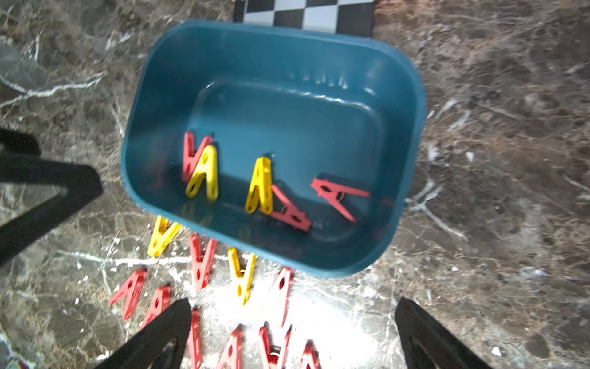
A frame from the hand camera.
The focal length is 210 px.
Which lateral direction increases the gripper's distance from the red clothespin located at x=132, y=287?
A: left
B: right
B: right
If the robot picked up the yellow clothespin located at x=163, y=236 and carried it over to the black-and-grey checkered board located at x=345, y=17, would it move up or down in the image?
A: up
B: down
A: up
which direction does the yellow clothespin located at x=163, y=236 need to be dragged to reach the black-and-grey checkered board located at x=345, y=17, right or left?
A: left
B: right
B: right
